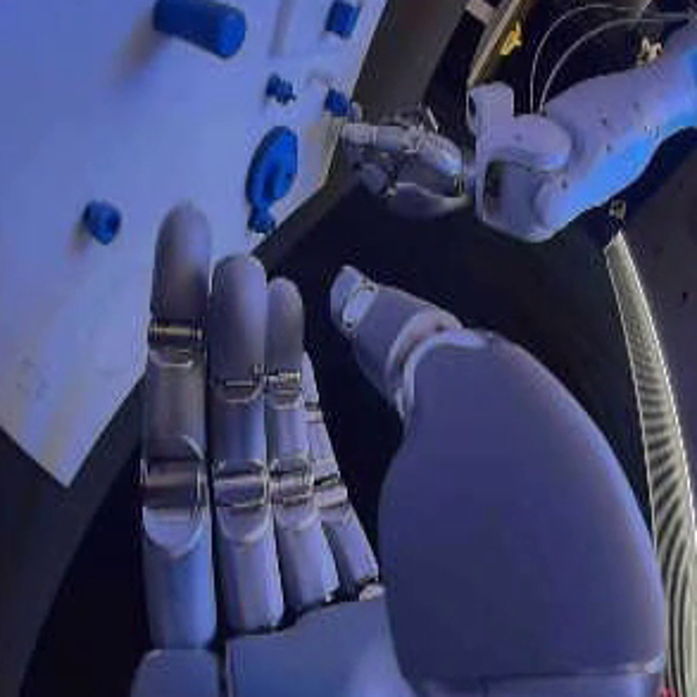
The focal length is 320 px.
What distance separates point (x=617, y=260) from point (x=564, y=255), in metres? Approximately 0.722 m.
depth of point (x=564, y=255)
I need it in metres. 1.697 m, roughly.
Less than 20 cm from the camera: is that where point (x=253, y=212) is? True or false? false
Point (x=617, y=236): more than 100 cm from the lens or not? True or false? true
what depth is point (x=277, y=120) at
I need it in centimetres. Somewhere near 24.2 cm.
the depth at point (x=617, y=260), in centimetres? I'd say 188.8 cm.
